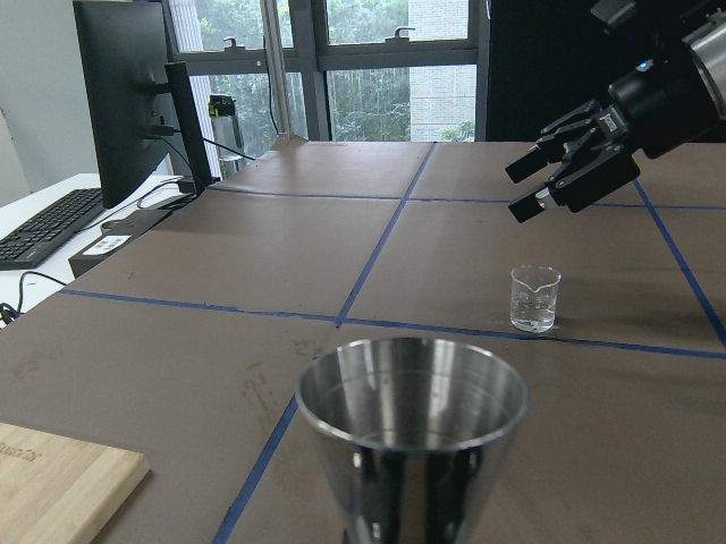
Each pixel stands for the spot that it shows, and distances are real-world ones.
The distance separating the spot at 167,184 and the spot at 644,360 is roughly 125.4 cm.
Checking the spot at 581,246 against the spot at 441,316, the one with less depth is the spot at 441,316.
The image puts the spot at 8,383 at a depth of 53.7 cm.
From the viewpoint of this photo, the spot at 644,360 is 50.7 cm away.
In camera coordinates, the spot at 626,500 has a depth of 37.2 cm.
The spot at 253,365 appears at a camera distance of 54.0 cm.
